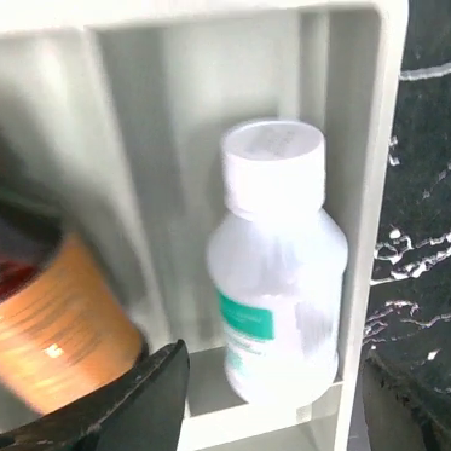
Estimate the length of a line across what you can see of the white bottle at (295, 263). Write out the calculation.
Actual size ≈ 4.4 cm
Edge pixels: (206, 256), (345, 268)
Size in pixels = √((345 - 206)² + (268 - 256)²) = 140 px
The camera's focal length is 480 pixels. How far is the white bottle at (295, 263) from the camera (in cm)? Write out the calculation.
Depth = focal length × actual size / size in pixels = 480 × 4.4 / 140 = 15.1 cm
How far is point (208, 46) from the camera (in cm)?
13.3
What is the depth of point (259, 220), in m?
0.14
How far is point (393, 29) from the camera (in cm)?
11.1
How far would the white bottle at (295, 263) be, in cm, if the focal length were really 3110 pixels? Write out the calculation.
Depth = focal length × actual size / size in pixels = 3110 × 4.4 / 140 = 97.7 cm
